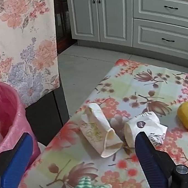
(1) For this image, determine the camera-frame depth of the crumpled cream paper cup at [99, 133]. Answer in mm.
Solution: 265 mm
